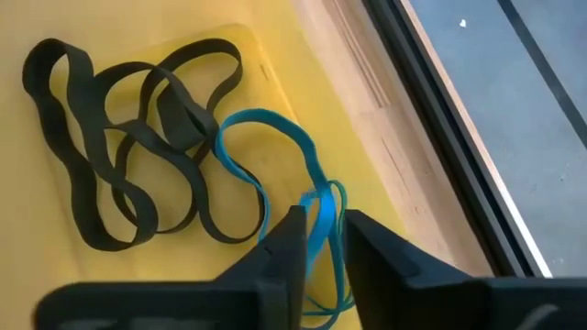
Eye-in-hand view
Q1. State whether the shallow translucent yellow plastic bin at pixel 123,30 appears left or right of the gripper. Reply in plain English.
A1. Relative to the end effector, the shallow translucent yellow plastic bin at pixel 123,30 falls on the left.

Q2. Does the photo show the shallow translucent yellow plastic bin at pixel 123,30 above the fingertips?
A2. Yes.

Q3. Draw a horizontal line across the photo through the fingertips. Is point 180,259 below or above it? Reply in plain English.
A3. In the photo, point 180,259 is below the fingertips.

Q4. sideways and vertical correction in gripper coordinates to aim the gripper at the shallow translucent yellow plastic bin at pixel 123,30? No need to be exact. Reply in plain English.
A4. Aligning the claw with the shallow translucent yellow plastic bin at pixel 123,30 in gripper coordinates takes 6 inches to the left and 3 inches up.

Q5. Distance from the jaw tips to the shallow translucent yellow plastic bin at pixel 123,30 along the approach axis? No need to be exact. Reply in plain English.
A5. In the pointing direction, the distance still to close between the jaws and the shallow translucent yellow plastic bin at pixel 123,30 is 6 inches.

